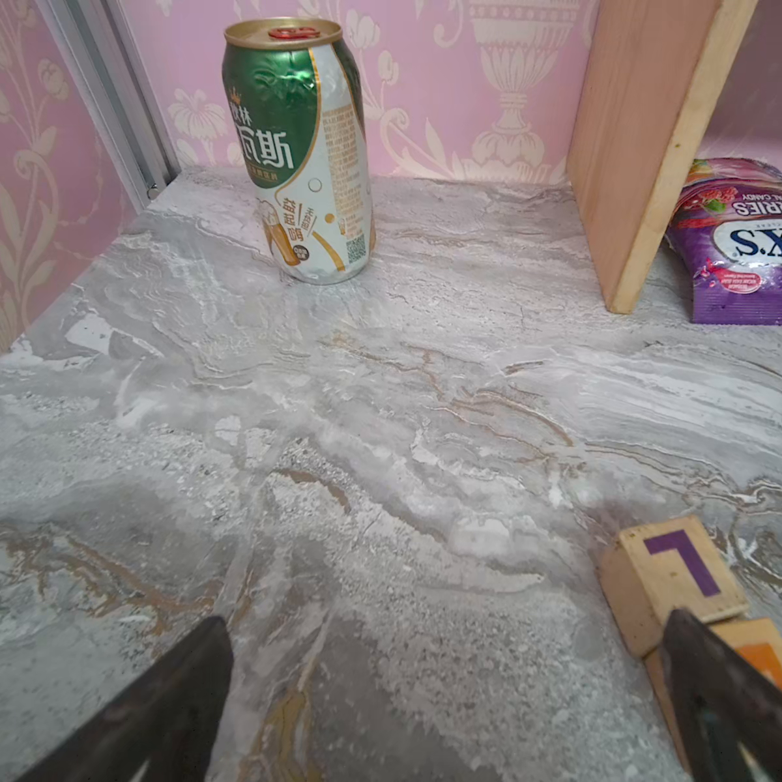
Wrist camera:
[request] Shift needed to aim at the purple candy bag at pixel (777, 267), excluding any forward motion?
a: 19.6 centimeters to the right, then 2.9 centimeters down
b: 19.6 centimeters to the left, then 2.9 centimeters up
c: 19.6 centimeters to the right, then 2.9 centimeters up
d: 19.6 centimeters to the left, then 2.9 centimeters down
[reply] c
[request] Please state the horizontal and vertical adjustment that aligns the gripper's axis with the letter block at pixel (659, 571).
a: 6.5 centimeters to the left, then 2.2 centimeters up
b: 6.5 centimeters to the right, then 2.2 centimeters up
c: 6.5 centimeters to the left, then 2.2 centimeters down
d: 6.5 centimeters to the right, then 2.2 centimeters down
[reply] d
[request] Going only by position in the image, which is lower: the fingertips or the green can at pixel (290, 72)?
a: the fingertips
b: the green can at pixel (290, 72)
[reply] a
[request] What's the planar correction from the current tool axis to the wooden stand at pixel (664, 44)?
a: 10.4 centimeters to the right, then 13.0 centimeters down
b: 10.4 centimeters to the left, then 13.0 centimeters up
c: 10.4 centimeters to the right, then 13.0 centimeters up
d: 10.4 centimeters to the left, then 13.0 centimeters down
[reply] c
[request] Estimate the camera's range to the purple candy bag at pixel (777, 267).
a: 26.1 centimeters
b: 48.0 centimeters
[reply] a
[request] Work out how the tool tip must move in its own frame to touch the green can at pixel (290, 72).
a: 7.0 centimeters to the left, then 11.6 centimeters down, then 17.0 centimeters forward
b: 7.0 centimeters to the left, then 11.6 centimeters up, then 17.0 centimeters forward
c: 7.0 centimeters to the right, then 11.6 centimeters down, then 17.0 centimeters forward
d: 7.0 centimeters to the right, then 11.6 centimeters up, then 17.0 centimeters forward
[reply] b
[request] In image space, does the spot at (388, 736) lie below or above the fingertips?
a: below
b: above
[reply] a
